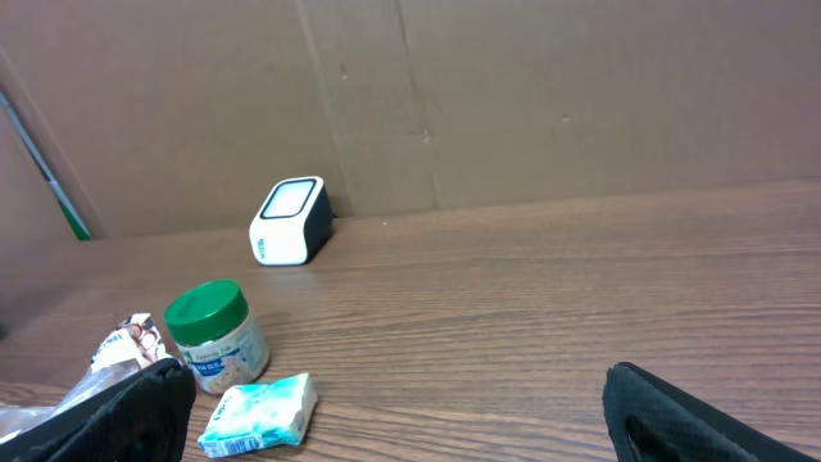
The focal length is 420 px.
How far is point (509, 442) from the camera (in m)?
0.277
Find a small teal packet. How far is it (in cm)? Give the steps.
Position in the image: (261, 417)
Endpoints: (207, 426), (313, 406)
Size in the image = sqrt((313 - 207)**2 + (426 - 406)**2) = 108 px
True size ~ 7.8 cm
Distance = focal length * true size / size in the image = 420 * 7.8 / 108 = 30.3 cm
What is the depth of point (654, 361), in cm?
31.1
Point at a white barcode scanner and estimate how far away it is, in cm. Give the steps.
Position in the image: (291, 225)
Endpoints: (250, 227), (332, 216)
Size in the image = sqrt((332 - 250)**2 + (227 - 216)**2) = 83 px
True size ~ 11.7 cm
Distance = focal length * true size / size in the image = 420 * 11.7 / 83 = 59.2 cm
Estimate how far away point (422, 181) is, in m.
0.644
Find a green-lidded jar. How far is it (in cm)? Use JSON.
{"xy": [212, 325], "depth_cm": 34.4}
